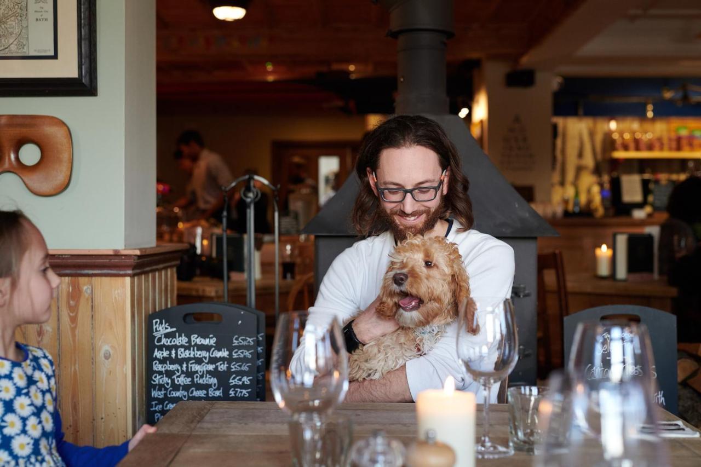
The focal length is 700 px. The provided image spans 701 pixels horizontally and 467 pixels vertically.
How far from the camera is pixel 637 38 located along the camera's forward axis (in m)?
7.40

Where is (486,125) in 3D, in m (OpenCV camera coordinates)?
(1.50, -1.19, 7.76)

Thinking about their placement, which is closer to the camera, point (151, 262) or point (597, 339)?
point (597, 339)

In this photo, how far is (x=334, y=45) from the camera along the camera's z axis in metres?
7.37

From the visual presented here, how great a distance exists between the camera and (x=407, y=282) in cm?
165

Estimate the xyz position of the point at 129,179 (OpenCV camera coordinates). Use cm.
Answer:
(-77, -19, 243)

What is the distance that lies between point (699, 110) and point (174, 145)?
8.36m

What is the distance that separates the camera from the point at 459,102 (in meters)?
4.64

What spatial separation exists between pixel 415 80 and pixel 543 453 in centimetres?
241

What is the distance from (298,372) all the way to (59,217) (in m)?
1.68

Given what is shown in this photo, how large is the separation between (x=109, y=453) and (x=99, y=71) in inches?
55.6

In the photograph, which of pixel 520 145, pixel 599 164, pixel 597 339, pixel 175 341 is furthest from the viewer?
pixel 599 164

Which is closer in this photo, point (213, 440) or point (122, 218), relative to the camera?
point (213, 440)

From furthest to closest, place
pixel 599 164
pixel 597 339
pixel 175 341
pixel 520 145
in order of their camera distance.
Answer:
pixel 599 164, pixel 520 145, pixel 175 341, pixel 597 339

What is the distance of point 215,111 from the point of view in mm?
12211

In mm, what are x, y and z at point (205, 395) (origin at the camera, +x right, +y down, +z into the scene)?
(-492, 546, 2373)

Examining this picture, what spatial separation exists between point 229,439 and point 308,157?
11.4m

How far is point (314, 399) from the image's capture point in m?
1.01

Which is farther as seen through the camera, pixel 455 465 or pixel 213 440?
pixel 213 440

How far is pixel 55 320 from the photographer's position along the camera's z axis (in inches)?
93.7

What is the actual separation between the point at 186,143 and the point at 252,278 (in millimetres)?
4951

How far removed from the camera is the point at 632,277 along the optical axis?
4164 millimetres

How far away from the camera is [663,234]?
163 inches
